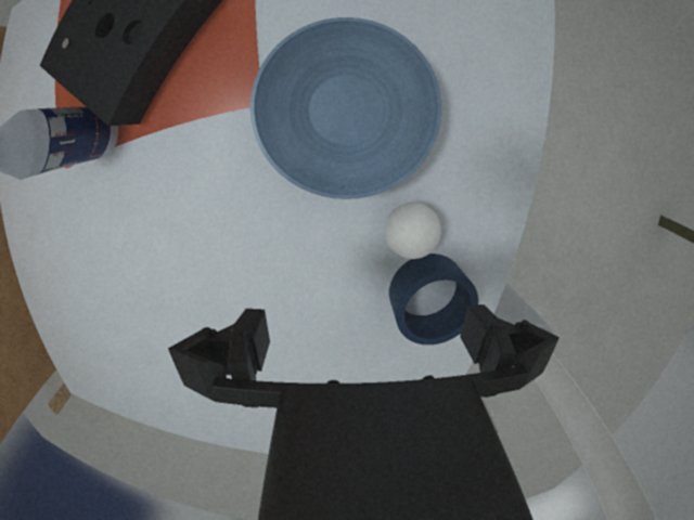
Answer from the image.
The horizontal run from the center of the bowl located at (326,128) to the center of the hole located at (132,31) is 0.226 meters.
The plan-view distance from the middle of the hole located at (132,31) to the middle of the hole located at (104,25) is 0.048 meters.
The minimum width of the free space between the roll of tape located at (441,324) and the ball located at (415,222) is 0.015 meters.
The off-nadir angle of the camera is 24 degrees.
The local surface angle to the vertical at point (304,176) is 38 degrees.
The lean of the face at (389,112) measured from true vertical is 54 degrees.
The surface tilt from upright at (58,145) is 0 degrees.
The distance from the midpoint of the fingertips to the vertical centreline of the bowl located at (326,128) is 0.118 meters.
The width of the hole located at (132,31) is 0.026 meters.
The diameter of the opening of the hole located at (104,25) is 0.029 meters.
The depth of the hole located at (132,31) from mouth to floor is 0.010 meters.
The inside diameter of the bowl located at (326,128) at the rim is 0.157 meters.
